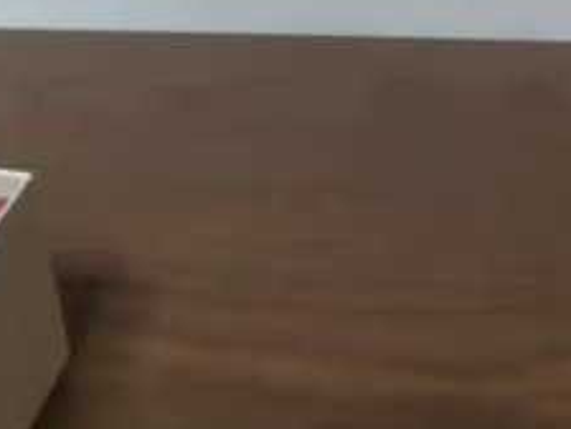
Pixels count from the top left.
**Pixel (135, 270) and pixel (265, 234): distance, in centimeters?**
About 6.6cm, straight-line.

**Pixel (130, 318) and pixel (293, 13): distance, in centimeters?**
About 31.8cm, straight-line.

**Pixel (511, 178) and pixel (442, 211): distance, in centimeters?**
About 5.1cm, straight-line.

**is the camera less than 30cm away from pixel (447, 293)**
Nope

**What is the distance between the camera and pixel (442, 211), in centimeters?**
Depth: 42.6cm.

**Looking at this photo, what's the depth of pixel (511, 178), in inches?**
17.7in.

